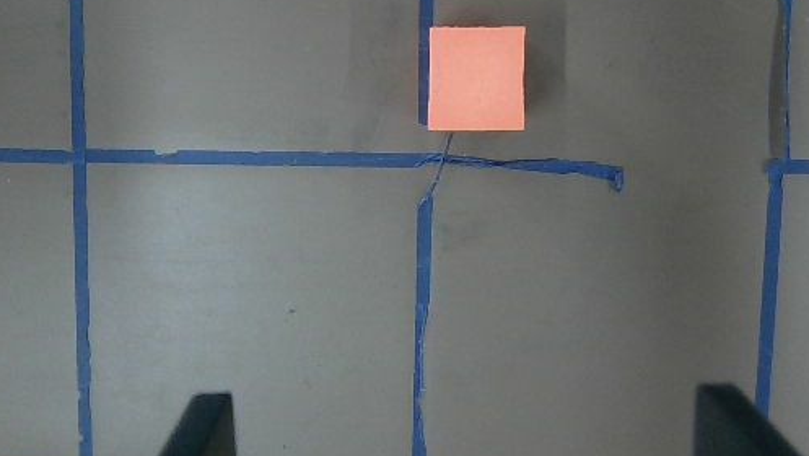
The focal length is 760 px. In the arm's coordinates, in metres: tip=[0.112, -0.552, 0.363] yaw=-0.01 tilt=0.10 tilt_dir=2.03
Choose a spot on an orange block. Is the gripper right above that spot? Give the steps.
Orange block: pixel (474, 62)
Spot straight below the gripper: (448, 203)
Error right in the image: about 0.017 m
Error up in the image: about 0.093 m
Image right, in the arm's axes = (cos(yaw), sin(yaw)) = (cos(-0.01), sin(-0.01)) = (1.000, -0.010)
Image up, in the arm's axes = (-sin(yaw), cos(yaw)) = (0.010, 1.000)
Move = error right * image right + error up * image up = 0.017 * (1.000, -0.010) + 0.093 * (0.010, 1.000) = (0.018, 0.093) m
Target = tip + move = (0.112, -0.552) + (0.018, 0.093) = (0.130, -0.459) m
Length of the move = sqrt(0.018^2 + 0.093^2) = 0.095 m
Lined up (within 0.02 m)? 0.095 >= 0.02, so no
